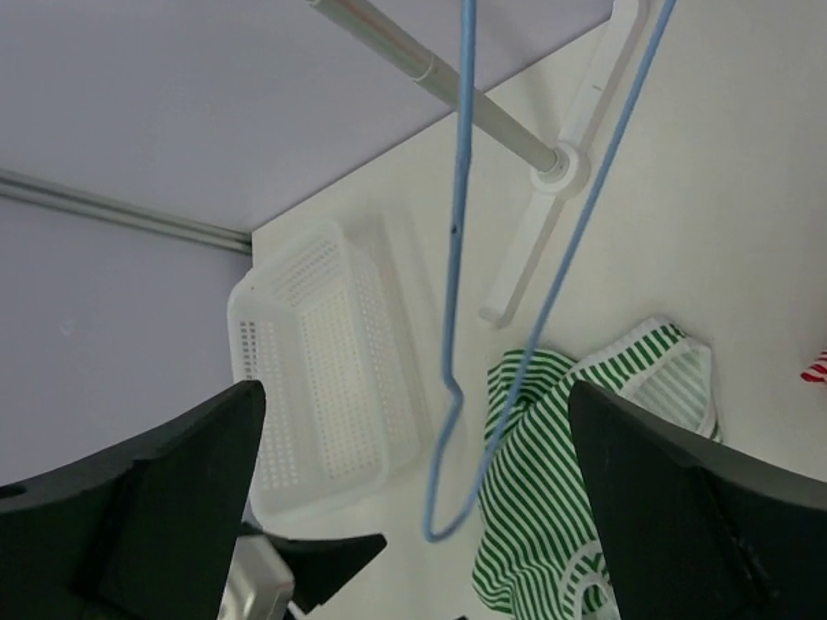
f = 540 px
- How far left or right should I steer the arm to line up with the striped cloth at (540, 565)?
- right: 113 mm
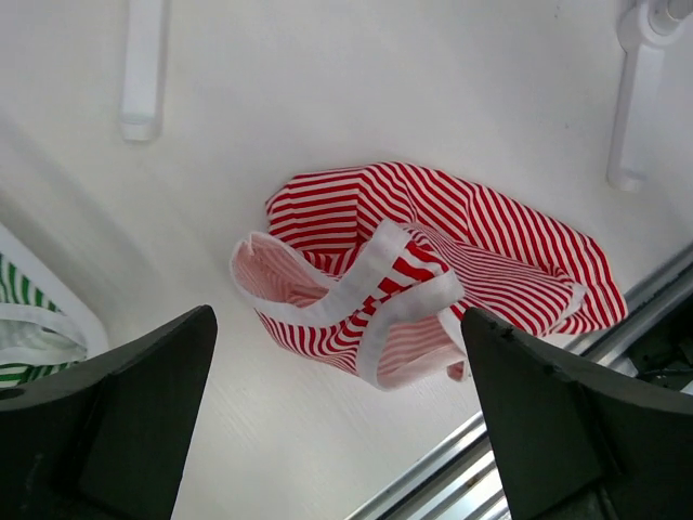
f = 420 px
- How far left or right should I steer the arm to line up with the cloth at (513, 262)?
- right: 164 mm
